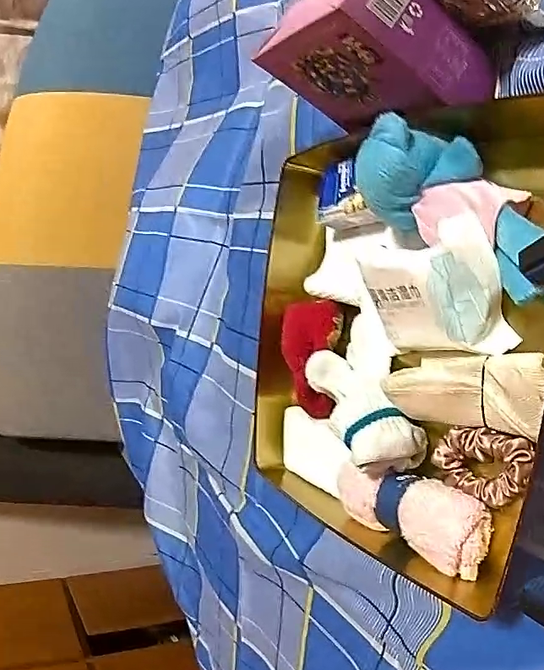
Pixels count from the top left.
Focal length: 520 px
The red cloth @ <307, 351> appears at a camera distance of 16 inches.
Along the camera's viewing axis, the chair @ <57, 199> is 41 inches out.
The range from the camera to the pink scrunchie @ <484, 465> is 11 inches.
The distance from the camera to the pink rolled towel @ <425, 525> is 11 inches.
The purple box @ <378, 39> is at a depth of 10 inches.
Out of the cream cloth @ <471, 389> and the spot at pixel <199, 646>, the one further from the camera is the spot at pixel <199, 646>.
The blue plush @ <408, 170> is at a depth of 11 inches.
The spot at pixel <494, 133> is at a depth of 11 inches.
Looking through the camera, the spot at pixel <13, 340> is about 42 inches away.
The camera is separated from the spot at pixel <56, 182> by 40 inches.
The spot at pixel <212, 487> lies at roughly 26 inches from the camera.
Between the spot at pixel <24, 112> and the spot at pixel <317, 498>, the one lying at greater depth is the spot at pixel <24, 112>.
